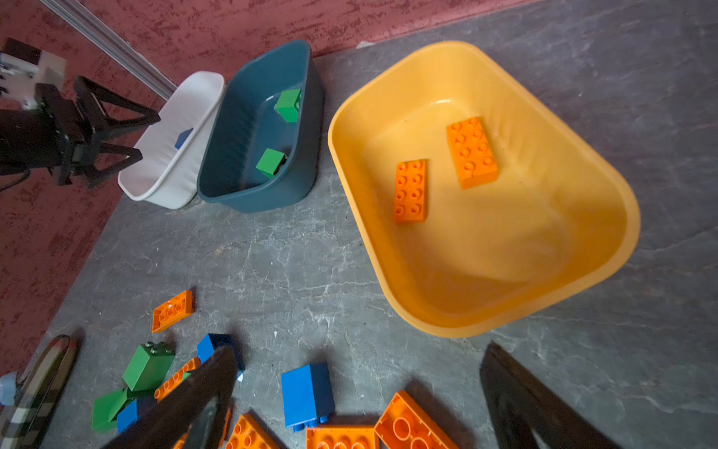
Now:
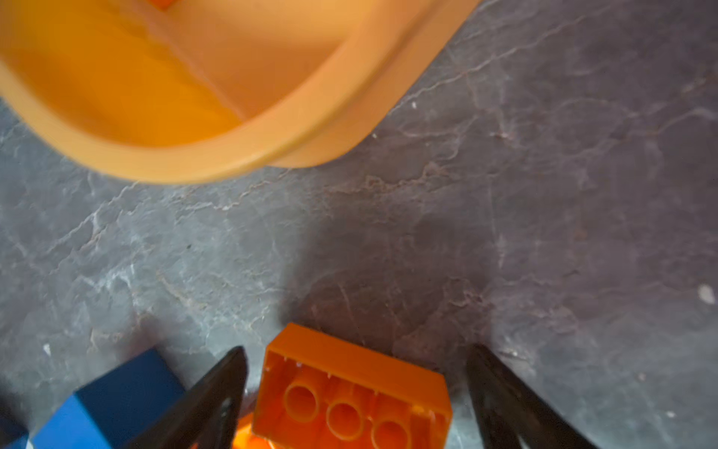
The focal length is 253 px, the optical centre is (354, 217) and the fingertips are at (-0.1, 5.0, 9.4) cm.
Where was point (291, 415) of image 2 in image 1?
[395, 432]
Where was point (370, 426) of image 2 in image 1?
out of view
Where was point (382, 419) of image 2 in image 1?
out of view
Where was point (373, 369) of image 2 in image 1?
[440, 434]
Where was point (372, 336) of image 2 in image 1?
[441, 420]
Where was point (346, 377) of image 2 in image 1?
[428, 428]
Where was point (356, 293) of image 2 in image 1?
[440, 393]
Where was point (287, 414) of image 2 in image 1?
[393, 431]
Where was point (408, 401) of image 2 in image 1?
out of view
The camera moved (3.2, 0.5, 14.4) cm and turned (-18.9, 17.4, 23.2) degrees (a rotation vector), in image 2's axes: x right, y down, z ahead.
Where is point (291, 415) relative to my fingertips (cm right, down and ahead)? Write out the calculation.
In image 1: (395, 432)
Lens distortion: small, but non-square pixels can throw off triangulation
Depth by eye ≈ 8.8 cm
Right of the camera ≈ -2.2 cm
Down from the camera ≈ 6.4 cm
From the fingertips = (right, down, depth) - fingertips = (-2.2, 6.4, 8.8) - (-0.1, 5.0, 9.4) = (-2.1, 1.4, -0.6) cm
Between the fingers? maybe
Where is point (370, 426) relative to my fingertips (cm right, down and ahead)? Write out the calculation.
In image 1: out of view, so can't triangulate
Depth by eye ≈ 8.5 cm
Right of the camera ≈ 0.5 cm
Down from the camera ≈ 6.6 cm
From the fingertips = (right, down, depth) - fingertips = (0.5, 6.6, 8.5) - (-0.1, 5.0, 9.4) = (0.6, 1.6, -0.9) cm
Between the fingers? yes
